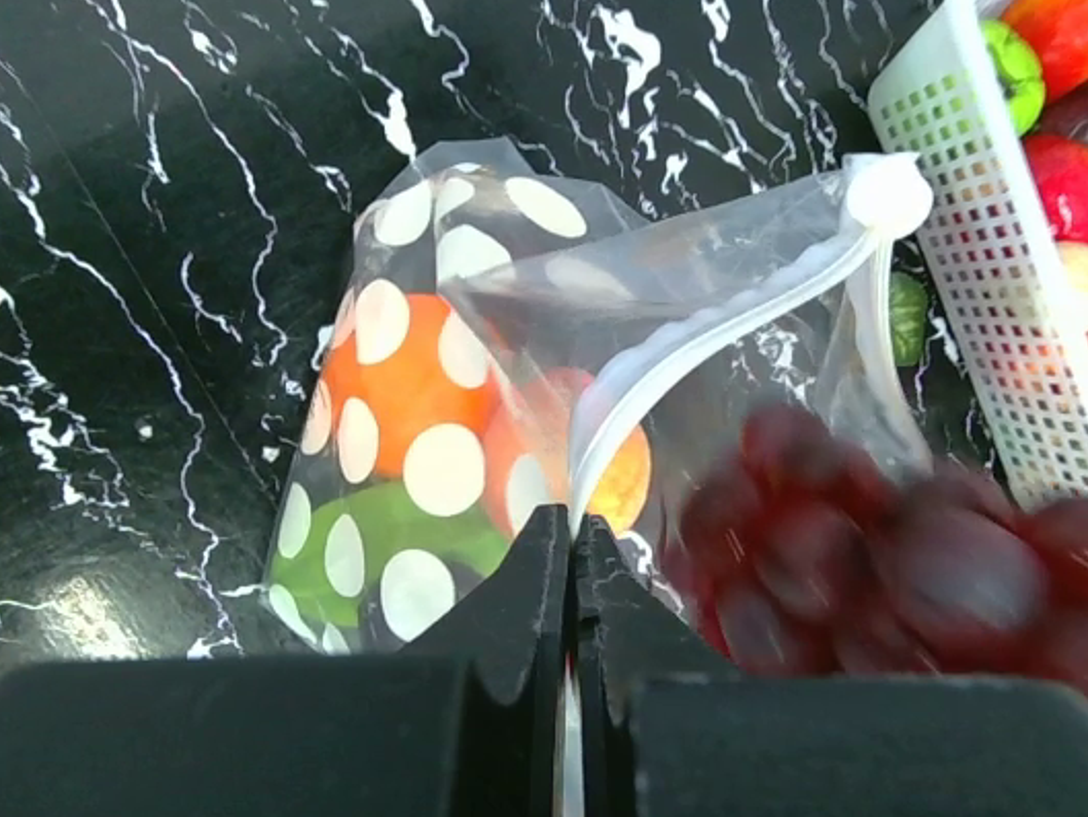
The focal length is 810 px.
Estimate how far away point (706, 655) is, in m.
0.080
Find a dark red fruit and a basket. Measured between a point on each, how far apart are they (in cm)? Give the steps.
Dark red fruit: pixel (967, 589), depth ≈ 11.6 cm
Basket: pixel (936, 101), depth ≈ 37.5 cm
Difference in the image plane ≈ 20.7 cm
Depth difference = 37.5 - 11.6 = 25.9 cm
Distance = √(difference in the image plane² + depth difference²) = √(20.7² + 25.9²) = 33.2 cm
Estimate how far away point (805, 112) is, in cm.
42.9
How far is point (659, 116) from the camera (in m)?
0.400
